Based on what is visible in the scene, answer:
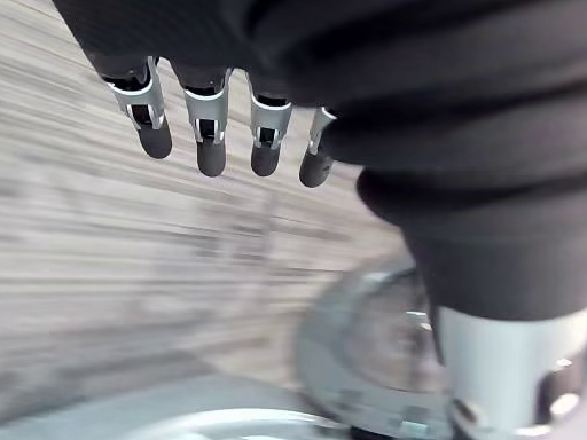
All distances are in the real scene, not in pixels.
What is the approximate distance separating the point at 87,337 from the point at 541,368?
0.611m

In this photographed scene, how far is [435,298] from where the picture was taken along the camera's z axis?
0.114 meters

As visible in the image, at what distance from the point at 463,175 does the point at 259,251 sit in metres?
0.777

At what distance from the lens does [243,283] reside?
0.784 metres

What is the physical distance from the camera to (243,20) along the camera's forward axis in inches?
2.49

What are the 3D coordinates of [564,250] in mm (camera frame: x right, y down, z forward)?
(65, 7, 87)

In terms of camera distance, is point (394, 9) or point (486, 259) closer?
point (394, 9)

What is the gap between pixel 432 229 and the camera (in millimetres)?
78

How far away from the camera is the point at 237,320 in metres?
0.759

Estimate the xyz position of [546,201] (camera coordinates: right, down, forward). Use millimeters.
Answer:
(47, -3, 67)

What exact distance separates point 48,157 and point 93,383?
37.1cm

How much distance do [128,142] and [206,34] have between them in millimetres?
650

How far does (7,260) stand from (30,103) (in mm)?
249

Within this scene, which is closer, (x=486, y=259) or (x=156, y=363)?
(x=486, y=259)

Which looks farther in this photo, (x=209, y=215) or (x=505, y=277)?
(x=209, y=215)

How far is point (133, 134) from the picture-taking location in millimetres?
650

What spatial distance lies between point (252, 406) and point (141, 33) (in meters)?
0.474

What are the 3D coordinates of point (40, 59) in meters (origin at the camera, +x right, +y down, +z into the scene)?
(-0.415, -0.263, 0.560)

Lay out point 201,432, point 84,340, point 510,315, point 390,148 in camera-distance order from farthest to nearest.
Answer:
point 84,340 → point 201,432 → point 510,315 → point 390,148

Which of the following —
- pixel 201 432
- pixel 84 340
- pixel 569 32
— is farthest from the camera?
pixel 84 340

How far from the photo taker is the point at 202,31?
7.1cm

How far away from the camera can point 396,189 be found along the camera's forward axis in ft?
0.261

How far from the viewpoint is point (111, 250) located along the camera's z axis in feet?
1.938
